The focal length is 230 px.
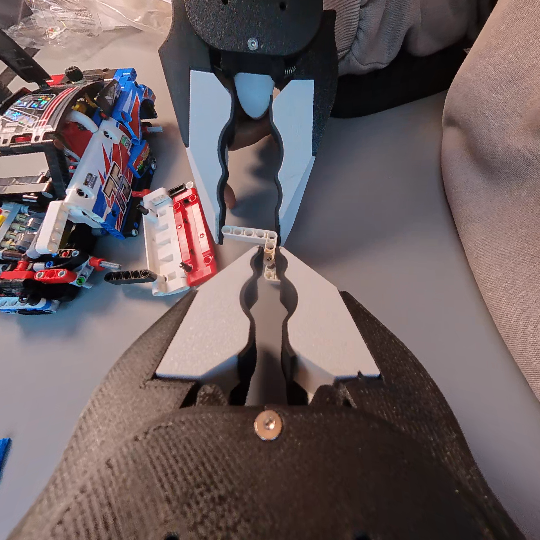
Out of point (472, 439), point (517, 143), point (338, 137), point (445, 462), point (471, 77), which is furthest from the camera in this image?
point (338, 137)

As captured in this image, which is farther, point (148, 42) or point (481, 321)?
point (148, 42)

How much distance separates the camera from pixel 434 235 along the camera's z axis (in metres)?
0.177

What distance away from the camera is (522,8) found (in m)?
0.140

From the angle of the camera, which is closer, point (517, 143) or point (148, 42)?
point (517, 143)

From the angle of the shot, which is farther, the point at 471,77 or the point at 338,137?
the point at 338,137

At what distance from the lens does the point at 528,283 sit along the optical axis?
13.1 centimetres

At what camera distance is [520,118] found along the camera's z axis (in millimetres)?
142

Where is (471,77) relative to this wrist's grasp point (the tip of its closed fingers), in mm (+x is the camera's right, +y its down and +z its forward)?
(152, -131, 18)

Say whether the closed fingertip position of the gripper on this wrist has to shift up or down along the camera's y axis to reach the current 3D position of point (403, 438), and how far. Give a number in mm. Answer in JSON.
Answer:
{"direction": "down", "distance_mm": 50}

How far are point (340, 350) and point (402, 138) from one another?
0.244 m

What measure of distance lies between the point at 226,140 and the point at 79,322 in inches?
6.64

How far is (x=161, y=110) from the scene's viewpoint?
0.906 feet

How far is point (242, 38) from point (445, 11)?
0.688ft

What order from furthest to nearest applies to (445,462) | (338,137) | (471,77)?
(338,137)
(471,77)
(445,462)

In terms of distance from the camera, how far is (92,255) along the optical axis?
0.193m

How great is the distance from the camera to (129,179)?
0.673ft

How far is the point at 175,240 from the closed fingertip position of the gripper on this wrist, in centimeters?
8.4

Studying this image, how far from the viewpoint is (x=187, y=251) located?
0.581 feet

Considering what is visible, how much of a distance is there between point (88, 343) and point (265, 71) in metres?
0.216

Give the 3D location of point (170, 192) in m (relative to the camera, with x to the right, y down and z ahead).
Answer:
(-0.090, -0.070, 0.206)

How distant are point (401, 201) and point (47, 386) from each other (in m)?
0.295

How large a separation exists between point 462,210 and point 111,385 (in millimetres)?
232

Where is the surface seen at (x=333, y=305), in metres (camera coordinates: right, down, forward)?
(0.025, 0.014, 0.089)

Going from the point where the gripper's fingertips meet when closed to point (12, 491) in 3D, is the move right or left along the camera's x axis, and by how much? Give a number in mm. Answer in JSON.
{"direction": "left", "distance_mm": 145}

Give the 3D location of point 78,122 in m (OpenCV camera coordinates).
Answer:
(-0.154, -0.119, 0.182)

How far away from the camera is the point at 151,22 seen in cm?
34.4
